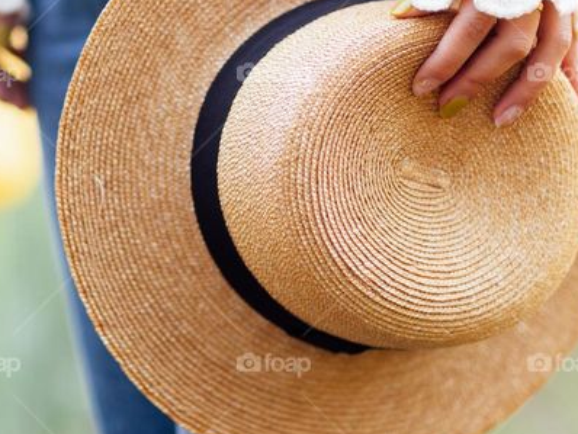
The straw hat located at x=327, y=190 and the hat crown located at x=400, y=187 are 2.1 inches apart.
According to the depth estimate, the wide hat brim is 43.7 inches from the camera.
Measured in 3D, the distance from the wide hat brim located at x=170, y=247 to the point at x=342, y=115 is 5.4 inches.
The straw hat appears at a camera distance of 41.0 inches.
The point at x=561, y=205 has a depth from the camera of 42.7 inches.
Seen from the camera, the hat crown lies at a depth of 42.4 inches.
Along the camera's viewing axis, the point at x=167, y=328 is 43.8 inches out.
